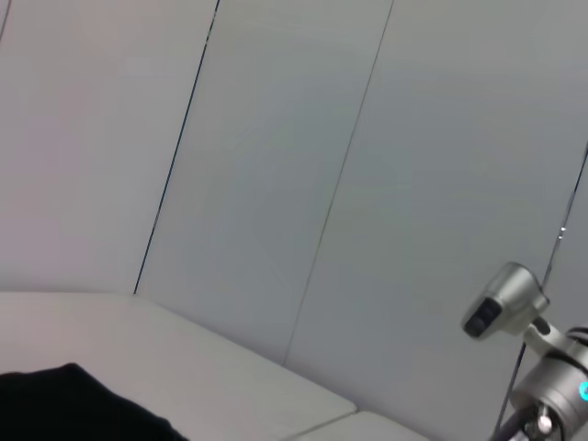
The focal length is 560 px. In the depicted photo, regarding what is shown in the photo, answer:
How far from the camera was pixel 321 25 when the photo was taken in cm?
105.8

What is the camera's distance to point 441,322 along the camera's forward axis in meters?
0.911

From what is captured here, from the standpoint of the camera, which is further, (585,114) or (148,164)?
(148,164)

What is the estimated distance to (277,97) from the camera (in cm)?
109.0

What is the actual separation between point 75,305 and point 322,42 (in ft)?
2.161

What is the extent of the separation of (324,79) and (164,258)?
49.3 centimetres

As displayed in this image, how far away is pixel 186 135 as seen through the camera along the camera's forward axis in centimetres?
117.6

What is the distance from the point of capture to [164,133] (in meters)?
1.146

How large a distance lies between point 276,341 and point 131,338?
268 millimetres

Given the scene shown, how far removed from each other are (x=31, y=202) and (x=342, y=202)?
1.778ft

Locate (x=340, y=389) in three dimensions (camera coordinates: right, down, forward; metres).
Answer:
(0.092, 0.289, 0.982)

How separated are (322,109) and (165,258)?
452 mm

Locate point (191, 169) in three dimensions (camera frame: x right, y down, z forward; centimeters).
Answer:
(-20.0, -11.3, 116.7)

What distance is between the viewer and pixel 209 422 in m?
0.708

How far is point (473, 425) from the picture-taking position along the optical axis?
87.4 centimetres

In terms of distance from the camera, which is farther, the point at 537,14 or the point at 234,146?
the point at 234,146

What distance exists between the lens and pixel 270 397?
2.810 ft

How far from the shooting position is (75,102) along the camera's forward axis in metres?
0.985

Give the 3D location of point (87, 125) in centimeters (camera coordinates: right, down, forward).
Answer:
(-35.9, -17.7, 101.3)

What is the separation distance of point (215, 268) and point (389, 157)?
40.9 cm

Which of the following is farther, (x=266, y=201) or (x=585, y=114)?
(x=266, y=201)
